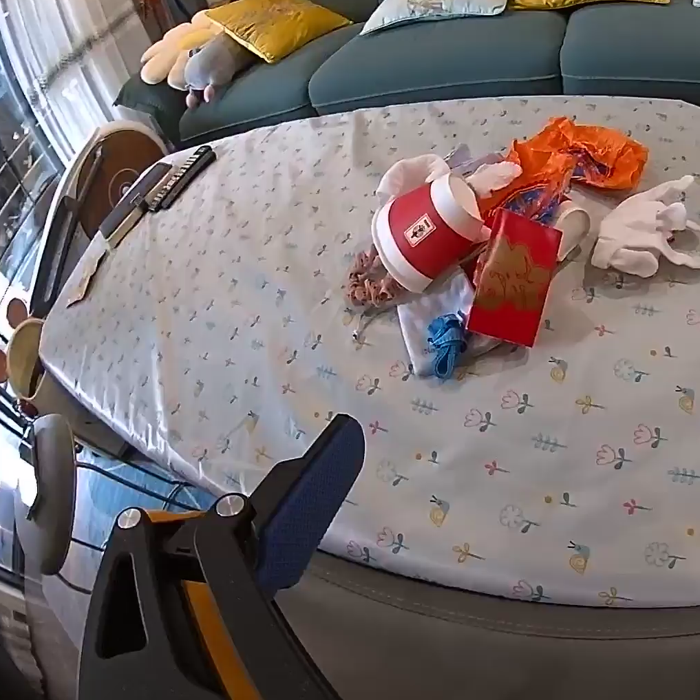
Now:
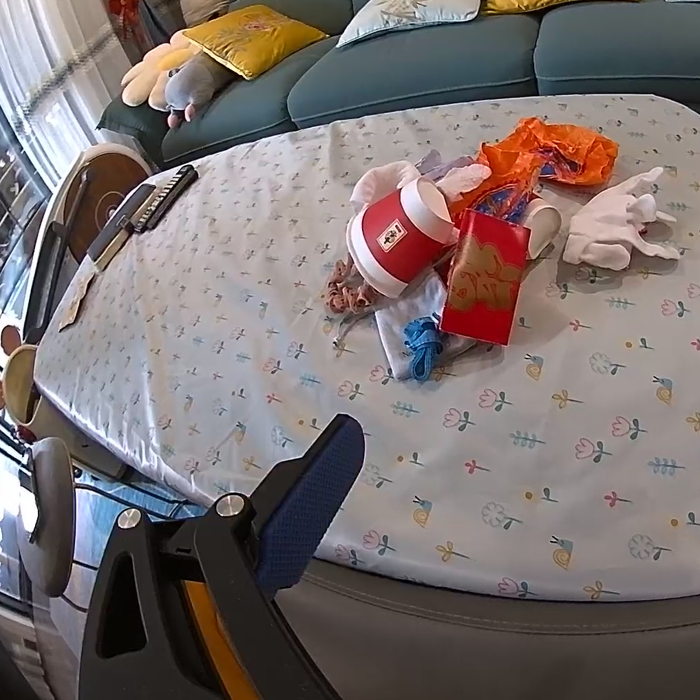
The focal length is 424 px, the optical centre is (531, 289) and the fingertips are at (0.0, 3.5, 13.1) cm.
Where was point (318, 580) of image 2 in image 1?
[328, 576]
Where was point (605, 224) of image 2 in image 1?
[634, 229]
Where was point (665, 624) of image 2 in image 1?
[677, 632]
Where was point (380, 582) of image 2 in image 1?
[391, 580]
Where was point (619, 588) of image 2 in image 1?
[633, 595]
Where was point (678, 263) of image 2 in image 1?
out of view
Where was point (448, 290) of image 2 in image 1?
[475, 288]
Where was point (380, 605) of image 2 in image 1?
[391, 603]
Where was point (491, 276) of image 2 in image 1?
[520, 277]
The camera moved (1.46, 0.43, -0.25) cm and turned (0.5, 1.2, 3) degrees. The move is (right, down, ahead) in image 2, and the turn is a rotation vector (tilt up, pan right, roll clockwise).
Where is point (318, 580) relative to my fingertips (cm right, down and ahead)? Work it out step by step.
Match in image 1: (328, 576)
Lens distortion: too large to triangulate
Depth by eye ≈ 22.0 cm
Right of the camera ≈ -15.2 cm
Down from the camera ≈ 20.7 cm
Offset = (right, down, depth) - fingertips = (-15.2, 20.7, 22.0) - (0.0, 3.5, 13.1) = (-15.2, 17.2, 8.9) cm
Is that point where the fingertips would close? no
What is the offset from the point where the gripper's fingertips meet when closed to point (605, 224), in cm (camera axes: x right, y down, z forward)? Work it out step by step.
Match in image 1: (634, 229)
Lens distortion: too large to triangulate
Depth by eye ≈ 36.2 cm
Right of the camera ≈ 6.4 cm
Down from the camera ≈ -5.7 cm
Offset = (right, down, depth) - fingertips = (6.4, -5.7, 36.2) - (0.0, 3.5, 13.1) = (6.4, -9.2, 23.1) cm
Is that point where the fingertips would close? no
